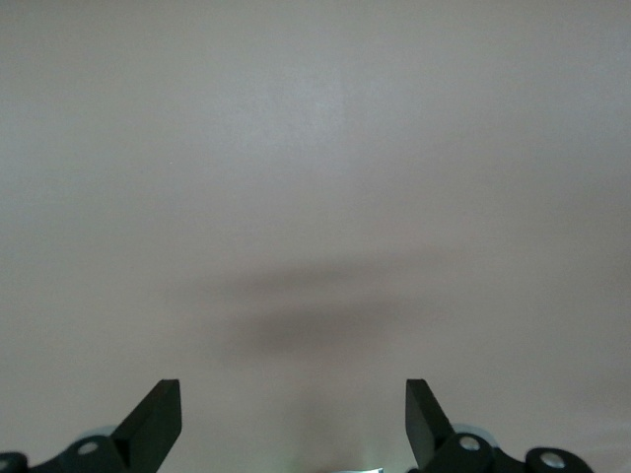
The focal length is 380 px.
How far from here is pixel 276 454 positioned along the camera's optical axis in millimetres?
671

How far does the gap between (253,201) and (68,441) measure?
53.4cm

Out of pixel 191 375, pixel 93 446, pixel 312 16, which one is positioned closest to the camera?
pixel 93 446

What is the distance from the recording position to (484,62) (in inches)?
21.95

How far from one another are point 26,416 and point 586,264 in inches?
38.28

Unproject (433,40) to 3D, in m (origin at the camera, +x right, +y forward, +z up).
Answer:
(0.166, 0.550, 0.290)

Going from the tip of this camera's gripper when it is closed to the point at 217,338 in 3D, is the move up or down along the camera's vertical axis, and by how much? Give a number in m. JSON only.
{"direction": "down", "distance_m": 0.099}

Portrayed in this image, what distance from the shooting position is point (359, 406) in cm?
65.7

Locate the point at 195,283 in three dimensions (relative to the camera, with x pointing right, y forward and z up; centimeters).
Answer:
(-19.7, 61.3, -6.8)

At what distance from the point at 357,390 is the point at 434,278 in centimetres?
23.2

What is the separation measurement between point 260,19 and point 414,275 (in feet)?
1.468

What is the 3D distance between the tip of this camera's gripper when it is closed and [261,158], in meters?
0.461

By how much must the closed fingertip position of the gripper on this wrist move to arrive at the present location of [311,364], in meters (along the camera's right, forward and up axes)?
(-0.002, 0.477, -0.145)

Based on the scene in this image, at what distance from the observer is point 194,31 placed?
1.776 feet

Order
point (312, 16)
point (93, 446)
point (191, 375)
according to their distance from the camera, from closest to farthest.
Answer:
1. point (93, 446)
2. point (312, 16)
3. point (191, 375)

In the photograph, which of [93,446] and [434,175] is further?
[434,175]

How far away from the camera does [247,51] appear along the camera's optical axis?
54.8 centimetres

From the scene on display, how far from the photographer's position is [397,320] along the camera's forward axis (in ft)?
2.069

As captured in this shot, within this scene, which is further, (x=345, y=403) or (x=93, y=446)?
(x=345, y=403)

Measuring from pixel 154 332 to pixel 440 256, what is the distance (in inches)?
18.98

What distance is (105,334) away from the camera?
2.051ft

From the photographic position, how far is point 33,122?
0.561m

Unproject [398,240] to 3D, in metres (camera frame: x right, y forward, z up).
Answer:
(0.127, 0.607, 0.000)

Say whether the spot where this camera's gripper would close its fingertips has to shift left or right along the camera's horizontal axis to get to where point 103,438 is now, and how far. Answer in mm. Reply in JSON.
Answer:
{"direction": "left", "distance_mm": 51}

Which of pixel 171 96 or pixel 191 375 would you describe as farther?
pixel 191 375

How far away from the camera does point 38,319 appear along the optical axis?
2.028 ft

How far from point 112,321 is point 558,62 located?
2.622 ft
